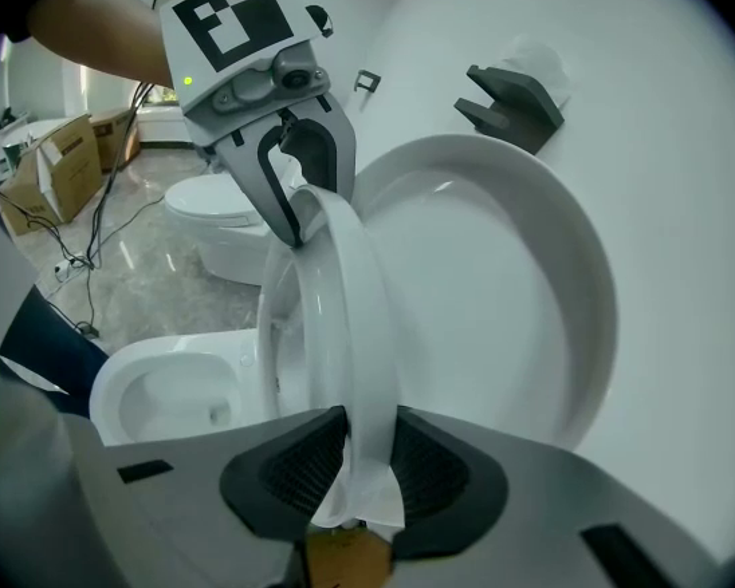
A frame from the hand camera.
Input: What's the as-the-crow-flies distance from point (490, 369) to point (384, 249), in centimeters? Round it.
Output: Roughly 16 centimeters.
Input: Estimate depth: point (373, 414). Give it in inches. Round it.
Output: Around 3 inches.
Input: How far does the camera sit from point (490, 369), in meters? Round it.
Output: Close to 0.12 meters.
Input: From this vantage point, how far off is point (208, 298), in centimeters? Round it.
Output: I'd estimate 86 centimeters.
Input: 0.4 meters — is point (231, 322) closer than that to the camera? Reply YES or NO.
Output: NO
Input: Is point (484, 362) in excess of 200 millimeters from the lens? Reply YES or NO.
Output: NO
